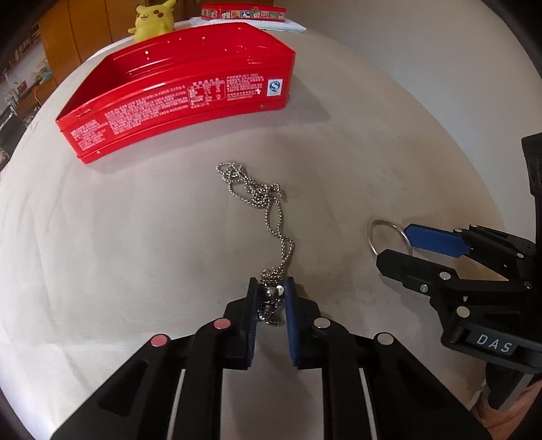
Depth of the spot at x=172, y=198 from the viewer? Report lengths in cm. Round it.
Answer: 14 centimeters.
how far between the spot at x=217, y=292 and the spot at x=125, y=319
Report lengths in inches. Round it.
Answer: 3 inches.
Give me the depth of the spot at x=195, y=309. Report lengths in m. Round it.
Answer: 0.11 meters.
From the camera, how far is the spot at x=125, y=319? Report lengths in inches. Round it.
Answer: 4 inches.
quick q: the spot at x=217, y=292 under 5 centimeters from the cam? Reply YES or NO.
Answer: NO.
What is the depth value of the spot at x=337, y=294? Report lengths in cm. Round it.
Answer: 13 centimeters.
